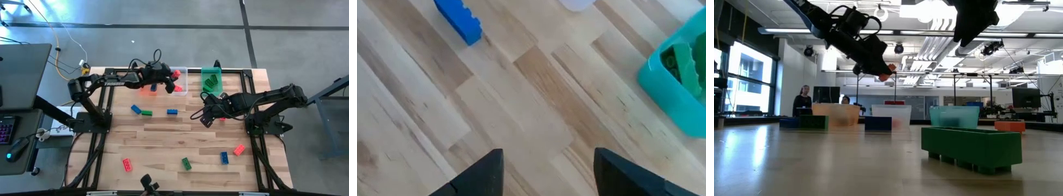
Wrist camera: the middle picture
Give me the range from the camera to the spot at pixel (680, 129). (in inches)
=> It's 12.7in away.
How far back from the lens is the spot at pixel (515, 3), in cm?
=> It's about 34.2cm away.
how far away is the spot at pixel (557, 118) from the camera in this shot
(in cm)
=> 31.2cm from the camera.
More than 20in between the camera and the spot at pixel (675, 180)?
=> nope
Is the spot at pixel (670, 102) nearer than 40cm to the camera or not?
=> yep
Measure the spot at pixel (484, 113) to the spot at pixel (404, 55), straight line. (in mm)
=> About 119mm apart.
